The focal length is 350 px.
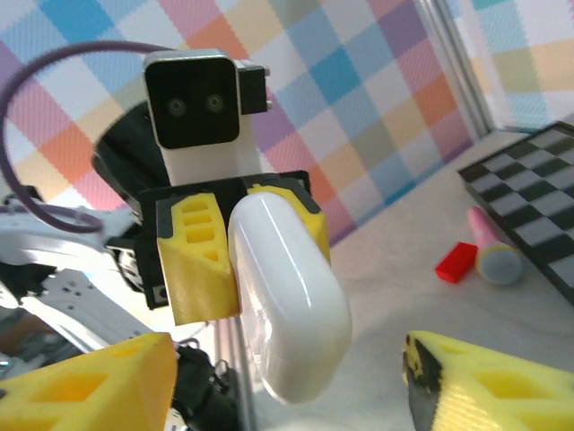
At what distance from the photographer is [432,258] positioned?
0.580m

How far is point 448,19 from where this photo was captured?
2.389 ft

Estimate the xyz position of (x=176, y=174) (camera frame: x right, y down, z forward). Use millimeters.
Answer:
(-57, -23, 189)

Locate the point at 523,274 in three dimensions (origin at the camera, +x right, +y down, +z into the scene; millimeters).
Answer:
(316, 76, 459)

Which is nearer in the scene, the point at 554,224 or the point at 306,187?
the point at 306,187

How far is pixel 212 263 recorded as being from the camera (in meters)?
0.115

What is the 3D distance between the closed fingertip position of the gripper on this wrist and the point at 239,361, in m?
0.614

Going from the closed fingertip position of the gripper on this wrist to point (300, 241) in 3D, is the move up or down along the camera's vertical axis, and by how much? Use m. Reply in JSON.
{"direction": "up", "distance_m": 0.028}

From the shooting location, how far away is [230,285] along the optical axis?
11.2 centimetres

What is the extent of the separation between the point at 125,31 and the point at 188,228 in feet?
2.178

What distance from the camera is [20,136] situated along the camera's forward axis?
65.8 cm

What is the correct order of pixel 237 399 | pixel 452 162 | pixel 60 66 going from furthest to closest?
pixel 452 162, pixel 60 66, pixel 237 399

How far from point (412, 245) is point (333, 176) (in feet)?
0.825

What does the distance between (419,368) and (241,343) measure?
0.663m

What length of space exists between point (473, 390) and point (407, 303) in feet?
1.664

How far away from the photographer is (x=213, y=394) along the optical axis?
1.712 feet

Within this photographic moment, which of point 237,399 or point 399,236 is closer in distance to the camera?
point 237,399

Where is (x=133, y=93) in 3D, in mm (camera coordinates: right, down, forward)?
(-288, -237, 675)

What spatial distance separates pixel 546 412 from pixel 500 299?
0.466 m

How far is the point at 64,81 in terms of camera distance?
64.6 centimetres

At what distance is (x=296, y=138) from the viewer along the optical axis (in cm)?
76.1

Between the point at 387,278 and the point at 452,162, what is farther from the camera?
the point at 452,162

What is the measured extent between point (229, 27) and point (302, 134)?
25.2 centimetres

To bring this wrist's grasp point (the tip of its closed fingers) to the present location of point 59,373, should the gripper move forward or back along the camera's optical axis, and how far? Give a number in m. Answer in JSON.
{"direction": "back", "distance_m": 0.023}

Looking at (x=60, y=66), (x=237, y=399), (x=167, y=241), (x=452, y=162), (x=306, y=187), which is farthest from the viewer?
(x=452, y=162)

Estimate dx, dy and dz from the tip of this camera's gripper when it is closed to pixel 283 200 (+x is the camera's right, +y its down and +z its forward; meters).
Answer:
(-0.001, -0.040, 0.019)

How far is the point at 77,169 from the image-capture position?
694 mm
